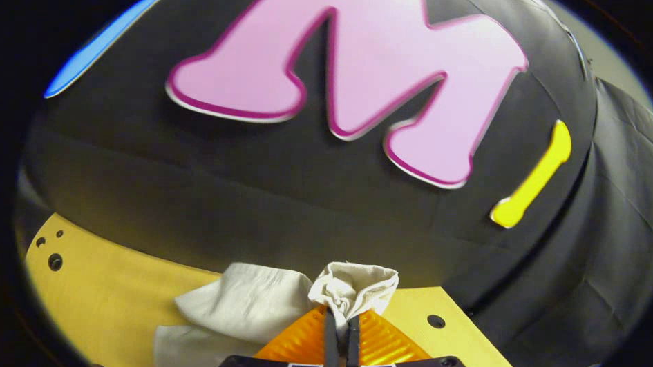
Along the viewing direction, how far away is the point at (395, 246)? A rough figure will do.
About 352mm.
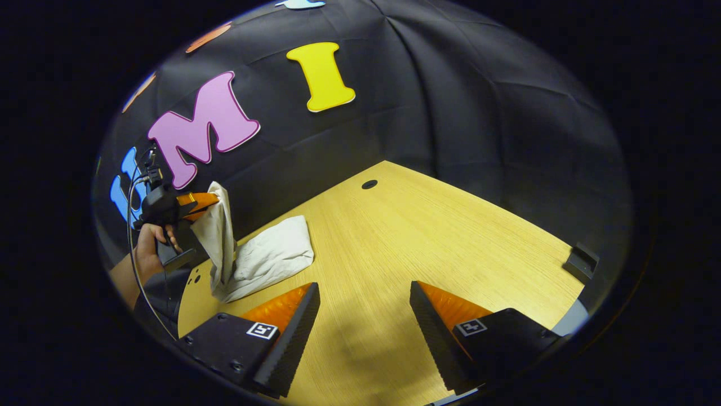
Along the viewing direction, how far away is the off-white trousers located at (265, 256)? A rough figure will do.
About 382mm.
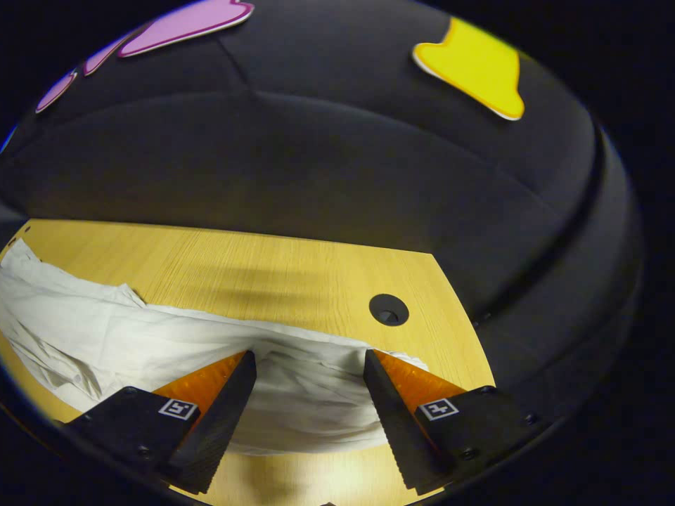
Along the viewing direction, how far away is the wooden table located at (278, 274)? A rough figure will do.
About 285mm.
